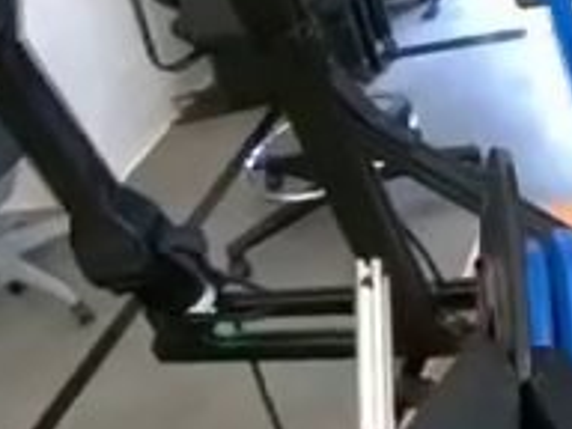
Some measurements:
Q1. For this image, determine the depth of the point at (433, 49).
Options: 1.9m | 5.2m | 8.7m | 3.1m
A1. 3.1m

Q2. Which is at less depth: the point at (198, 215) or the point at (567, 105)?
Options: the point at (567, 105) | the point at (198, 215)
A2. the point at (567, 105)

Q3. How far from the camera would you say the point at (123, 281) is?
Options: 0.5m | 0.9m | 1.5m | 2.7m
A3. 0.9m

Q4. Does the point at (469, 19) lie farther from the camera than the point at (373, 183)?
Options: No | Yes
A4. Yes

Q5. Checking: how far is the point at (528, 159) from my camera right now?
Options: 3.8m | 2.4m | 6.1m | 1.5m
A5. 2.4m

